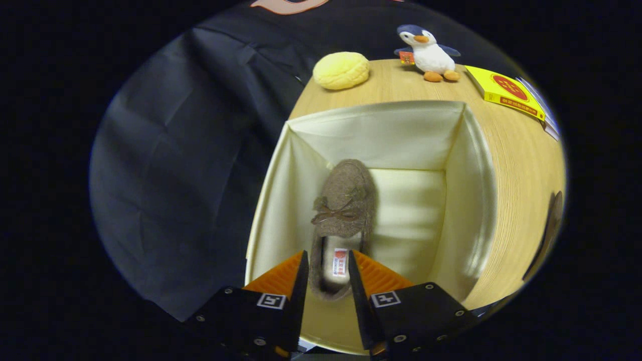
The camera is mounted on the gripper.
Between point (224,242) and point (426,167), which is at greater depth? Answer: point (224,242)
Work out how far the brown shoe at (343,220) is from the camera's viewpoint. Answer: 0.214 m
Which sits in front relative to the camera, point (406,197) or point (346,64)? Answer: point (406,197)
